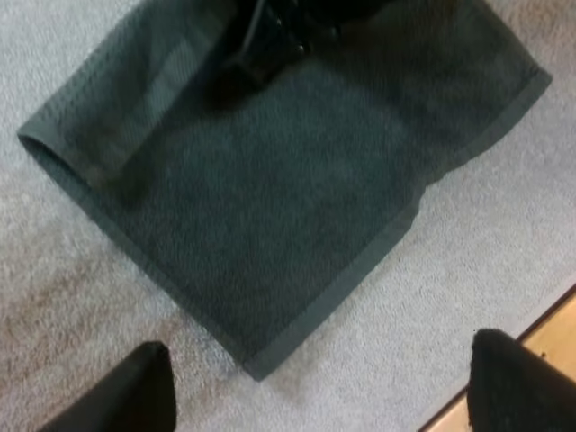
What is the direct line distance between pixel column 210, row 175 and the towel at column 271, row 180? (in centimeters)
3.8

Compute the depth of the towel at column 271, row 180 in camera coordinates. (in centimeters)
34.4

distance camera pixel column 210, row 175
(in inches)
13.3

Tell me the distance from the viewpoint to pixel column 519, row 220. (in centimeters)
36.6

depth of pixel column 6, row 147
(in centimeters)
32.4

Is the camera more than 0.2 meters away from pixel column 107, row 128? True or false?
True.

